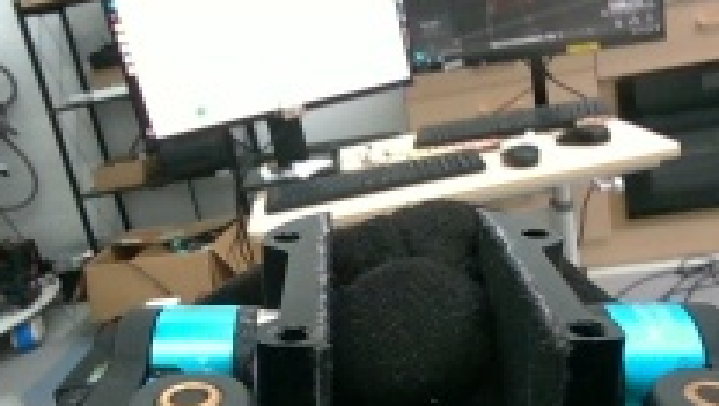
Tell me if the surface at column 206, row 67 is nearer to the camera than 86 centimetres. No.
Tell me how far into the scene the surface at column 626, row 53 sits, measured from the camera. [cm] Its depth is about 232.2 centimetres.
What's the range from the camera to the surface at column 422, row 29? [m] It's roughly 1.725 metres from the lens.
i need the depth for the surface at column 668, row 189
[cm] Depth: 244.1 centimetres.
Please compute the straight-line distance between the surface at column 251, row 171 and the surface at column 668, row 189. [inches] The distance is about 56.3 inches.
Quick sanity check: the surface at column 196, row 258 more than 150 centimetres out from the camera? Yes.
